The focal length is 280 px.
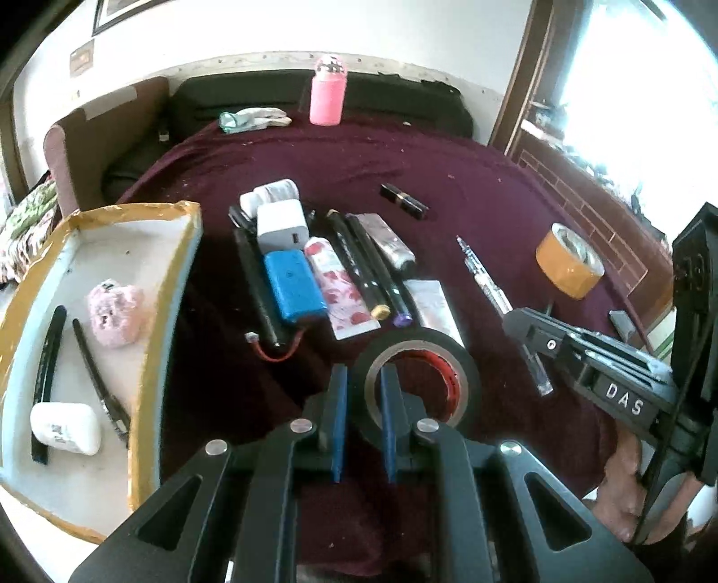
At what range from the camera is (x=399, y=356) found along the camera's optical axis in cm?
12.6

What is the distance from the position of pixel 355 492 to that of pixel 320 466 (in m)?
0.092

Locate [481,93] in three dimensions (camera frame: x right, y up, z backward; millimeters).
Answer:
(813, 1420, -1322)

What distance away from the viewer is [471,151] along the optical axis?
0.611 meters

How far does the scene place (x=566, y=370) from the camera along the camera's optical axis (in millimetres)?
102

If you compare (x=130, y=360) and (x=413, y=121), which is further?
(x=413, y=121)

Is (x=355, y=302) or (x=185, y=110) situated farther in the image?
(x=185, y=110)

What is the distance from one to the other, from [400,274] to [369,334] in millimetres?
76

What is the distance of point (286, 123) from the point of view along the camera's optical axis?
1.716 feet

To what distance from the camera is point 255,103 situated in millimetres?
1135

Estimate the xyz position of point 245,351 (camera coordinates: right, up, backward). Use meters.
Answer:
(-0.080, -0.033, -0.179)

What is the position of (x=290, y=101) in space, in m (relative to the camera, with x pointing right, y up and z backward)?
(-0.385, 1.112, -1.180)

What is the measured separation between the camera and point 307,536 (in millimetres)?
112

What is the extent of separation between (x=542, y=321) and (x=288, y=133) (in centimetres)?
55.8

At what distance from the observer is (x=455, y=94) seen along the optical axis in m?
1.276

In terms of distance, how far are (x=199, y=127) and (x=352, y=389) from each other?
5.517 feet

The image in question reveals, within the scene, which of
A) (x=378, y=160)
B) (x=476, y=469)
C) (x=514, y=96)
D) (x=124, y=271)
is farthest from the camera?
(x=514, y=96)

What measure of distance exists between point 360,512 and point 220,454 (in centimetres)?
10.7

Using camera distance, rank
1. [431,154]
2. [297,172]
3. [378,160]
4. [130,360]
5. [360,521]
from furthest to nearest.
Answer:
[431,154] → [378,160] → [297,172] → [130,360] → [360,521]

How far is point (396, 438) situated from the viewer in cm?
7.4

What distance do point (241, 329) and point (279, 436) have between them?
0.134 metres

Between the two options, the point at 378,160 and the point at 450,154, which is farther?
the point at 450,154

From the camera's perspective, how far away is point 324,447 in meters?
0.073
